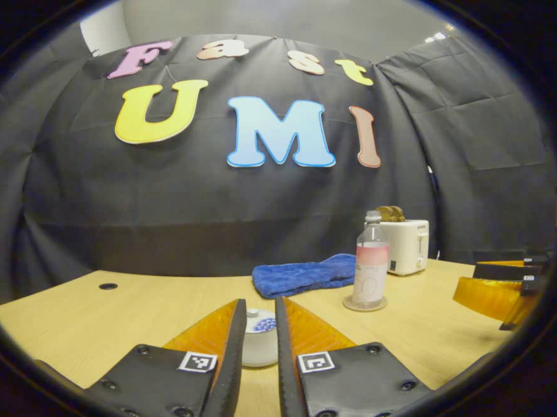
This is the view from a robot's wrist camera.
If I'm looking through this camera, how far away is the surface at <139, 87>? Use millimeters. Leave out the unit.
=> 551
If I'm looking through this camera, how far away is the surface at <174, 134>? Use millimeters. Leave out the unit.
=> 568
If I'm looking through this camera, how far away is the surface at <412, 301>? Use millimeters. Leave out the unit.
=> 306
